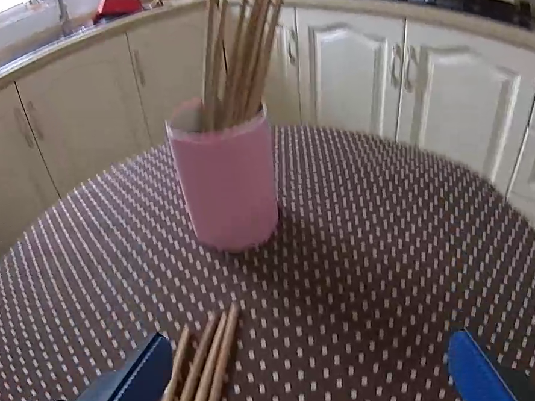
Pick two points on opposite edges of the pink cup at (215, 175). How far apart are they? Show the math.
Actual span ~ 7.6 cm
Edges: (180, 185), (273, 161)
Span in the image = sqrt((273 - 180)**2 + (185 - 161)**2) = 96 px
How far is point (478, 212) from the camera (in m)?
0.344
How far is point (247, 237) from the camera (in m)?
0.314
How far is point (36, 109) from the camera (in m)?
0.901
